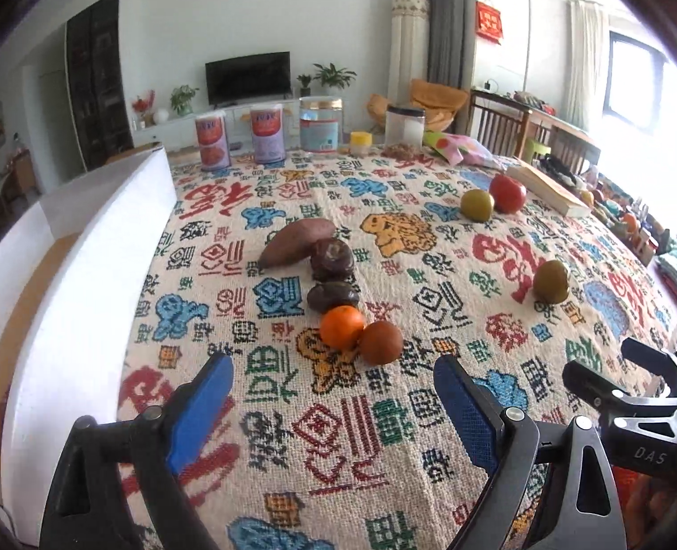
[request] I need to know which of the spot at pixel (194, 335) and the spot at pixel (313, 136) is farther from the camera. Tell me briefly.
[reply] The spot at pixel (313, 136), by depth.
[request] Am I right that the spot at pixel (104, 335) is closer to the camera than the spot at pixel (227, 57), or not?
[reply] yes
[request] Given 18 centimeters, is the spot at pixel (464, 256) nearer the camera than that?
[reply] no
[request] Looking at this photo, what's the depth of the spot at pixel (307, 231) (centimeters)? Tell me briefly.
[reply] About 26.7 centimeters.
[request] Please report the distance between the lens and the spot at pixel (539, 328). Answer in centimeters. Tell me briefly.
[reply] About 21.9 centimeters from the camera.
